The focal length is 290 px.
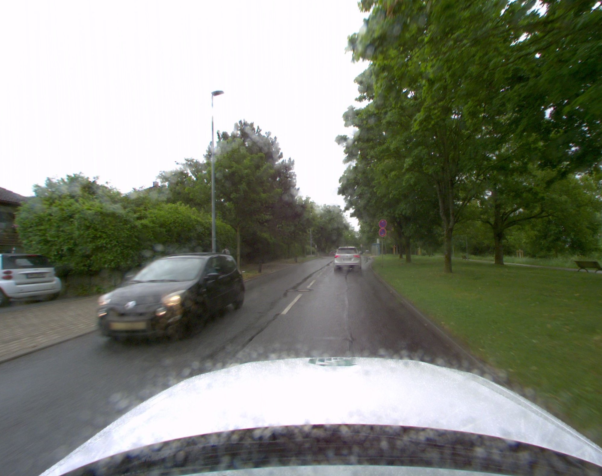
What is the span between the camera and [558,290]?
6800mm

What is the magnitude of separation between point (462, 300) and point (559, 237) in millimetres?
30434

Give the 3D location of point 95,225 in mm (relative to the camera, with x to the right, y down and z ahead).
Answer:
(-7158, -409, 11034)

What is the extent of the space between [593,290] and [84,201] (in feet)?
52.9

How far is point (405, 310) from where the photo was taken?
21.6 feet

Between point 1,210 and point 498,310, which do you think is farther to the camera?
point 1,210

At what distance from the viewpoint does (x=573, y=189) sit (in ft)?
55.6

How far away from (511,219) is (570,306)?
67.9 feet

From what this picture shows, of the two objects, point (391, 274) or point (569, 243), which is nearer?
point (391, 274)

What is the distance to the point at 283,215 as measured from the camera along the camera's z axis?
84.5ft

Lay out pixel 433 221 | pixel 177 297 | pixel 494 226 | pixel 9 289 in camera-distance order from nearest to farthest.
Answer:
pixel 177 297 → pixel 9 289 → pixel 433 221 → pixel 494 226

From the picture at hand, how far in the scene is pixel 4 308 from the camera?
8808 mm

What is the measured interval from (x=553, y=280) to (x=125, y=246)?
15269mm

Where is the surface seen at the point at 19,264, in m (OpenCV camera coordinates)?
(-8.25, 0.79, 9.46)

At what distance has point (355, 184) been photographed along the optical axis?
77.9 ft

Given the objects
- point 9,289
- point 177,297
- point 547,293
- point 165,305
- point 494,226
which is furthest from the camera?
point 494,226

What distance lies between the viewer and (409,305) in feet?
23.8

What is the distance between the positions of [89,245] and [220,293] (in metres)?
7.19

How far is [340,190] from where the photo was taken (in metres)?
24.2

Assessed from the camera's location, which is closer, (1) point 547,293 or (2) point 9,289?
(1) point 547,293

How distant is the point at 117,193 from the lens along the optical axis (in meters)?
13.8

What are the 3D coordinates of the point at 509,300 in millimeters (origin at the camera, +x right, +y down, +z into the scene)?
(4671, 1363, 6044)

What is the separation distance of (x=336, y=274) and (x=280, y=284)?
6.24 m
